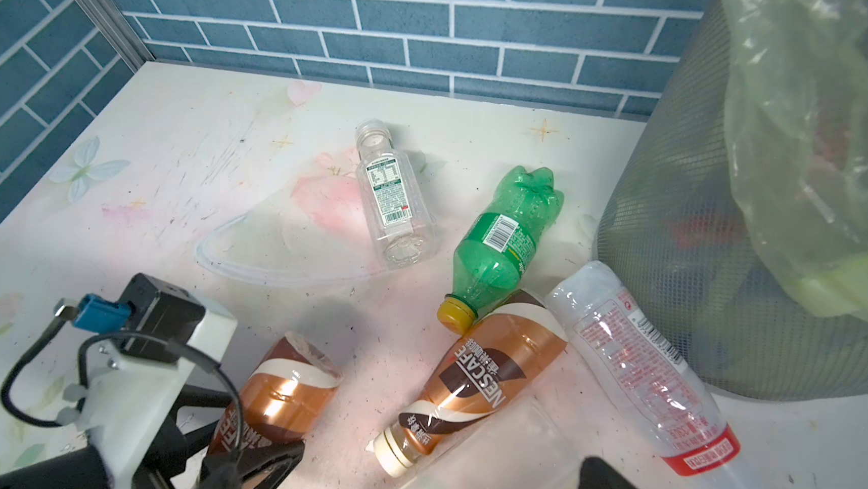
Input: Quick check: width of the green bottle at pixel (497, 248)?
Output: Around 2.2 inches across.
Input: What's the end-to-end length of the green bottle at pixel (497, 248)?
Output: Roughly 6.4 inches at its longest.
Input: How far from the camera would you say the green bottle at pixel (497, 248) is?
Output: 11.1 inches from the camera.
